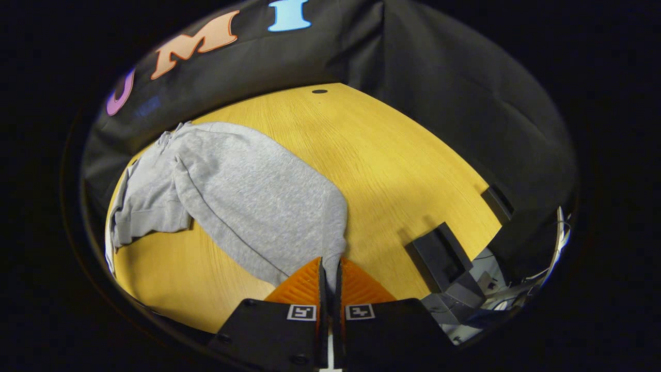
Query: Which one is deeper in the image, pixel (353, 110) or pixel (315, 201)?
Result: Pixel (353, 110)
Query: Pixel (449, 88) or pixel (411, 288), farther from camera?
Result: Pixel (449, 88)
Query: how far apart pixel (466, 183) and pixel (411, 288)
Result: Around 21.0cm
